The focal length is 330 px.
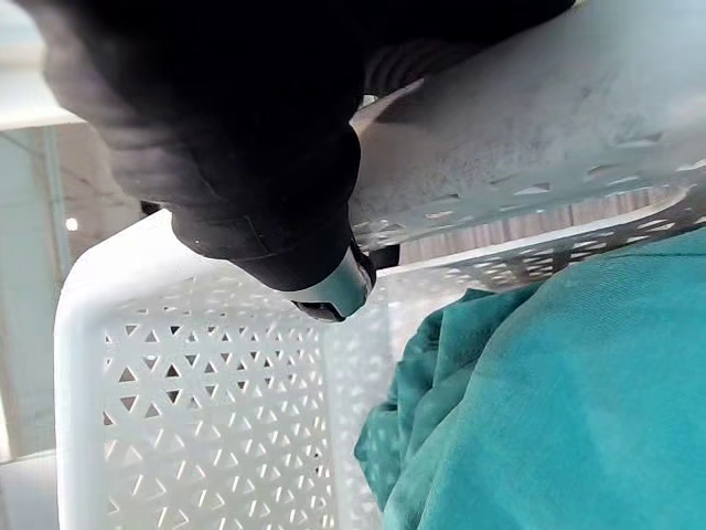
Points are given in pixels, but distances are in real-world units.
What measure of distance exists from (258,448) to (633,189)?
20.2 cm

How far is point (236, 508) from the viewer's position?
0.17 metres

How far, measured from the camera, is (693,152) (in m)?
0.06

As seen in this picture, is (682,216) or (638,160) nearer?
(638,160)

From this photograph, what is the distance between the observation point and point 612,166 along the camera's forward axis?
0.214 ft

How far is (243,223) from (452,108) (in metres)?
0.05

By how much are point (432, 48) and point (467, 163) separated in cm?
2.3

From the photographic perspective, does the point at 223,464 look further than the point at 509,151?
Yes

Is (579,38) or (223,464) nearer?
(579,38)

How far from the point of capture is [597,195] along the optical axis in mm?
77

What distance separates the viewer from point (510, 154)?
0.07 meters

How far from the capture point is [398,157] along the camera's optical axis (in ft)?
0.24

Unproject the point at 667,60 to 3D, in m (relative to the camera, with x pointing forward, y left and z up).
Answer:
(0.053, -0.053, 0.035)

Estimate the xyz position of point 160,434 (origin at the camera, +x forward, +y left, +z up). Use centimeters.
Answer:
(14.9, 8.1, -7.0)

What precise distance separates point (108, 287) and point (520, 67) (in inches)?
5.12

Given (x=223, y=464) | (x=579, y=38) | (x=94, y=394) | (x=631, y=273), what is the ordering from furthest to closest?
(x=223, y=464) → (x=94, y=394) → (x=631, y=273) → (x=579, y=38)

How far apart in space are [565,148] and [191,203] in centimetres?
6.8

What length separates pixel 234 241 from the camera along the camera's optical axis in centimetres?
6.4

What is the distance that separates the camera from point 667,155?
0.206 feet

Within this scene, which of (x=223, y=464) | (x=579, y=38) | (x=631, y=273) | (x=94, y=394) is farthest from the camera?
(x=223, y=464)

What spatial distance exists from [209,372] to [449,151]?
0.16m

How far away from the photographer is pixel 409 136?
7.1 cm

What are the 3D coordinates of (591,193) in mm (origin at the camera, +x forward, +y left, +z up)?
(75, -56, 18)
